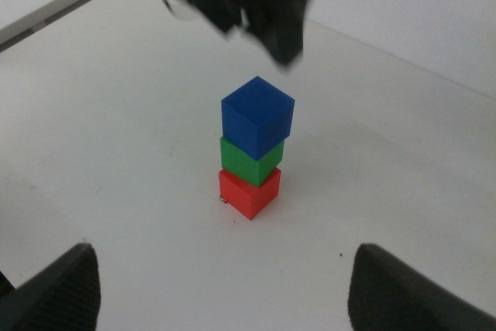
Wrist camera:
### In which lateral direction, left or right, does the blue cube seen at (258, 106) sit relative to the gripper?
right

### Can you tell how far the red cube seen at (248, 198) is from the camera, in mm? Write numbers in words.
four hundred forty-nine millimetres

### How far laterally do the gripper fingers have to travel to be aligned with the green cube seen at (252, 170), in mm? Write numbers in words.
right forty-five millimetres

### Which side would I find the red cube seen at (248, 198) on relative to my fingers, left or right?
right

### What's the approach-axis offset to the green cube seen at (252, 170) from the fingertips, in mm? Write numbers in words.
two hundred ninety-three millimetres

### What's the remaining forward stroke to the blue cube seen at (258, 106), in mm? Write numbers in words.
two hundred seventy-five millimetres

